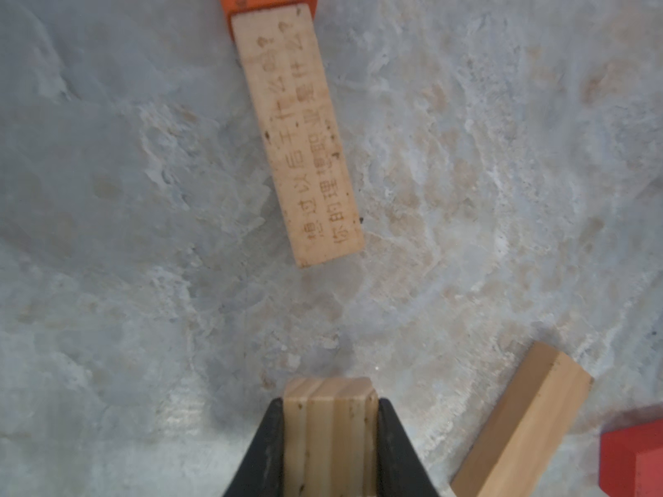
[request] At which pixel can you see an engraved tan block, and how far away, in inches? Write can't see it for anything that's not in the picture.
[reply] (303, 133), 4 inches
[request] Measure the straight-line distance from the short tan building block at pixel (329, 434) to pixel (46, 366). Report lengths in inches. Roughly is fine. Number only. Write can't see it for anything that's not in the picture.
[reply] 4
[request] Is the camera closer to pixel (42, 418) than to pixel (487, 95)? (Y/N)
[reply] Y.
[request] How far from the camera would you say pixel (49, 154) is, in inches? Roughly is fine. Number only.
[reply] 3
